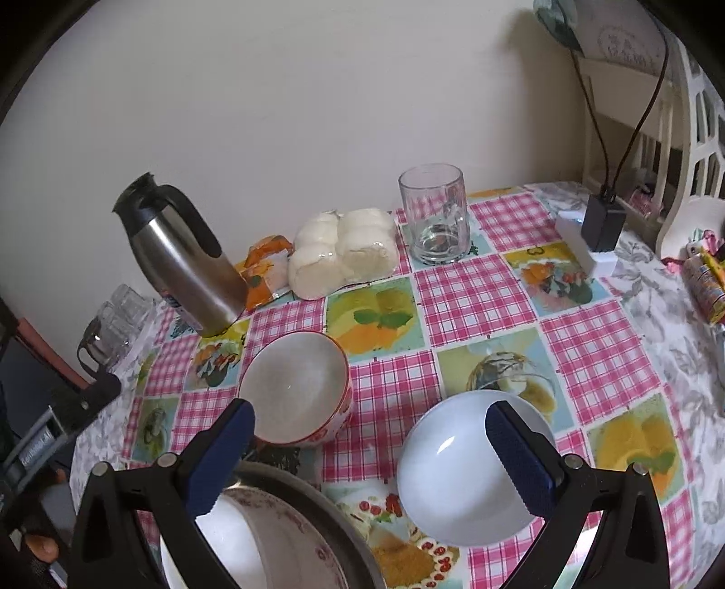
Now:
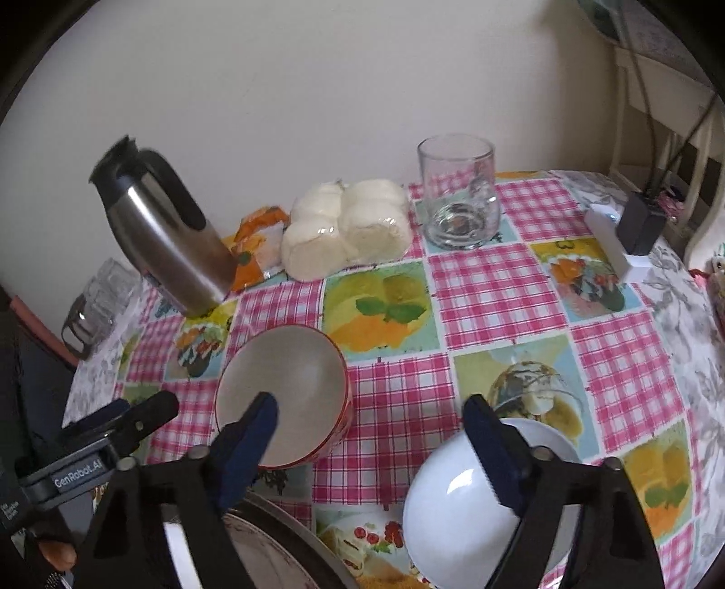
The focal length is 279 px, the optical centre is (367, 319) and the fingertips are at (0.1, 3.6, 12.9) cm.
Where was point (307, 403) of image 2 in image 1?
[316, 395]
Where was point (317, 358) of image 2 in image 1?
[323, 357]
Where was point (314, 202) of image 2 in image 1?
[314, 230]
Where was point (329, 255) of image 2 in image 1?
[329, 276]
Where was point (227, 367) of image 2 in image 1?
[244, 375]
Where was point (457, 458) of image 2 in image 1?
[439, 427]
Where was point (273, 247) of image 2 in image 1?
[281, 272]
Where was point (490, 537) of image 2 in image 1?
[483, 498]
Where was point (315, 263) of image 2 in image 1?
[317, 283]
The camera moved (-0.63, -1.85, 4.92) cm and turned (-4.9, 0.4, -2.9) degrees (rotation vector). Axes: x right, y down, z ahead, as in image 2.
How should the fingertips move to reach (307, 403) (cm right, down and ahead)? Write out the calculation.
Match in image 1: (316, 395)
Lens distortion: small
With the camera's turn undone = (316, 395) rotated by (4.9, -0.4, 2.9) degrees = (312, 367)
Shift in y = 367 - 403 = -36 px
Pixels from centre = 367 - 319 = 48 px
Depth = (focal length * move down - pixels from centre * move ahead) / shift = (279 * (-1.85) - 48 * 4.92) / (-36) = (-516.15 - 236.16) / (-36) = -752.31 / (-36) = 20.9 cm
Right of the camera ~ -4.7 cm
Down from the camera ~ 6.7 cm
From the fingertips = (right, down, depth) - fingertips = (-4.7, 6.7, 20.9) - (0.1, 3.6, 12.9) = (-4.8, 3.1, 8.0) cm
Between the fingers? no
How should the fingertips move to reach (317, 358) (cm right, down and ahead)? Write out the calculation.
Match in image 1: (323, 357)
Lens distortion: small
With the camera's turn undone = (323, 357) rotated by (4.9, -0.4, 2.9) degrees = (320, 331)
Shift in y = 331 - 358 = -27 px
Pixels from centre = 331 - 319 = 12 px
Depth = (focal length * move down - pixels from centre * move ahead) / shift = (279 * (-1.85) - 12 * 4.92) / (-27) = (-516.15 - 59.04) / (-27) = -575.19 / (-27) = 21.3 cm
Right of the camera = (x - centre x) * depth / focal length = (317 - 367) * 21.3 / 279 = -3.8 cm
Down from the camera = (y - centre y) * depth / focal length = (358 - 319) * 21.3 / 279 = 3.0 cm
From the fingertips = (right, down, depth) - fingertips = (-3.8, 3.0, 21.3) - (0.1, 3.6, 12.9) = (-3.9, -0.6, 8.4) cm
Between the fingers? no
